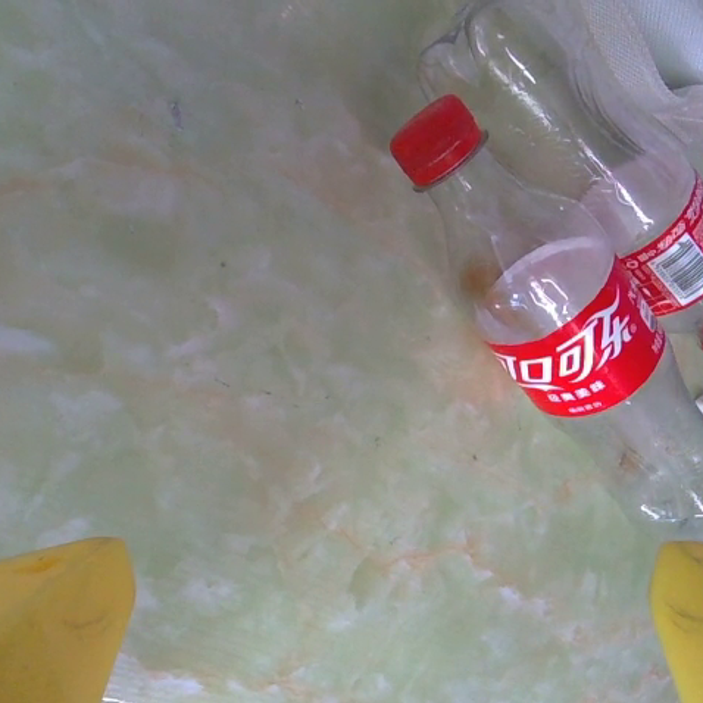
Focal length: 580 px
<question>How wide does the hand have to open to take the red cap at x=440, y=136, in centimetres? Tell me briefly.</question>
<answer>The red cap at x=440, y=136: about 2.9 cm.</answer>
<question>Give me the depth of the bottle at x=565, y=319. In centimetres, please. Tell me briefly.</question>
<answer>Maybe 20.8 cm.</answer>
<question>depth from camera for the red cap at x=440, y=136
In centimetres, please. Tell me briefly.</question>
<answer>Roughly 19.2 cm.</answer>
